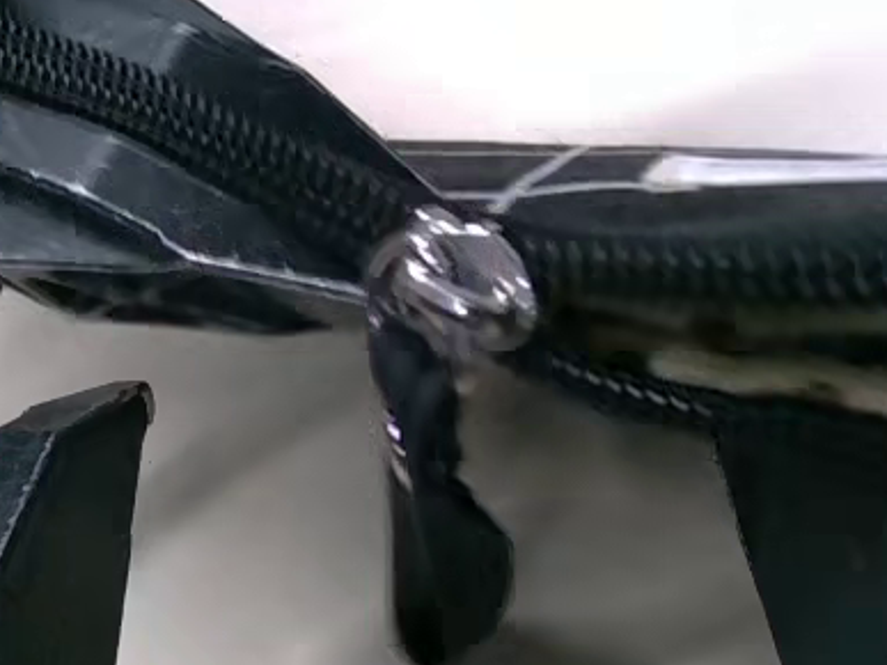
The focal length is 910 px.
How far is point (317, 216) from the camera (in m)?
0.074
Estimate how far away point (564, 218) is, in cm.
6.8
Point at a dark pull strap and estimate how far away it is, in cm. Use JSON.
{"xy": [443, 553], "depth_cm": 8.9}
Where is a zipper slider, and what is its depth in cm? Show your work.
Location: (443, 283)
Edges: (395, 234), (527, 336)
Size in the image = √((527 − 395)² + (336 − 234)²) = 167 px
Actual size ≈ 1.3 cm
Depth = focal length × actual size / size in the image = 910 × 1.3 / 167 = 7.1 cm
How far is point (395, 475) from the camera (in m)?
0.081
